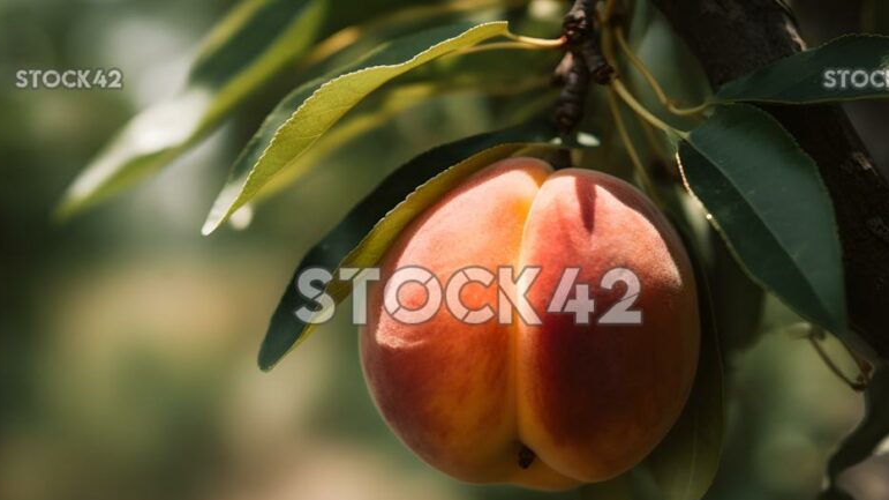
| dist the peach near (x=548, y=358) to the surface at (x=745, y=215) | 2.0 inches |
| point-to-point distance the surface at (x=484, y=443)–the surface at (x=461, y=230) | 1.8 inches |
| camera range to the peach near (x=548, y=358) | 15.8 inches |
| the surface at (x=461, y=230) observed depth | 16.1 inches |
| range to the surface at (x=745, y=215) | 15.2 inches |
